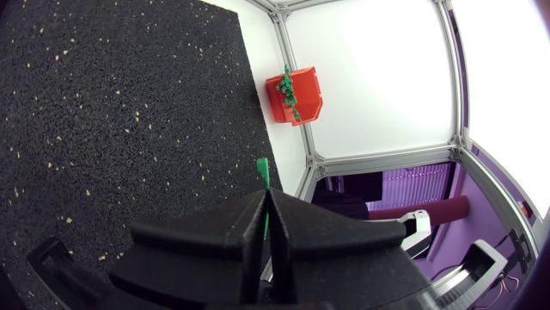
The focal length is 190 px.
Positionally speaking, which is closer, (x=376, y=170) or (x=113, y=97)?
(x=113, y=97)

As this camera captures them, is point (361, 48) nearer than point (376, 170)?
Yes

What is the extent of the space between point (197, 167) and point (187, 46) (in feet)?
0.612

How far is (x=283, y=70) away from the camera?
0.728 m

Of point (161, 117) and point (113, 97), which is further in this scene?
point (161, 117)

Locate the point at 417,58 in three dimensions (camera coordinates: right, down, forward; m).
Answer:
(0.611, -0.331, 0.567)

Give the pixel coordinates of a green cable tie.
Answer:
(263, 172)

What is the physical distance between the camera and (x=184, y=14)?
0.826 feet

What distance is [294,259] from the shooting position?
1.43 inches

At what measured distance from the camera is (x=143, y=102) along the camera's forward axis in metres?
0.193

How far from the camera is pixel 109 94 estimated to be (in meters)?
0.151

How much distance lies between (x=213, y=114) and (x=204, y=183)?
113mm

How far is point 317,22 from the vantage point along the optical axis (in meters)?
0.676

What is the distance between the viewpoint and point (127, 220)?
15.4cm

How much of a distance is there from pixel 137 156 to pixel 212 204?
0.143m

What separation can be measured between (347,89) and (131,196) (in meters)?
0.790

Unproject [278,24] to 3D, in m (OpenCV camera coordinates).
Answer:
(0.046, -0.479, 0.705)

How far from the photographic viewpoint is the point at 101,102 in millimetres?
142
